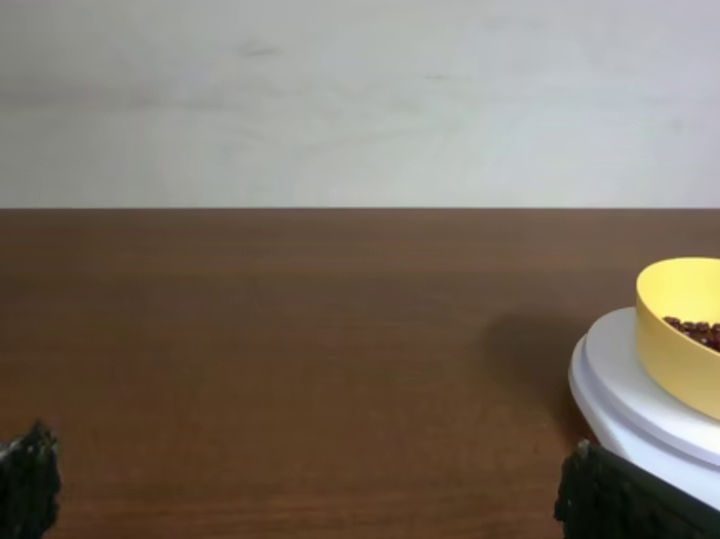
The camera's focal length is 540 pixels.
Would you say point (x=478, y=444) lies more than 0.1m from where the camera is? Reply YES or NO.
YES
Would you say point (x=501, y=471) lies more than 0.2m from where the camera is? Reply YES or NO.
YES
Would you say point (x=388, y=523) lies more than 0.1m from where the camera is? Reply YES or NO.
YES
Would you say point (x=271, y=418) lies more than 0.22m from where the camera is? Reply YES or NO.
YES
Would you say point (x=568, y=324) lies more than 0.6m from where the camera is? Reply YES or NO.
NO
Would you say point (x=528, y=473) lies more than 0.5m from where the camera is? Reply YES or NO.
NO
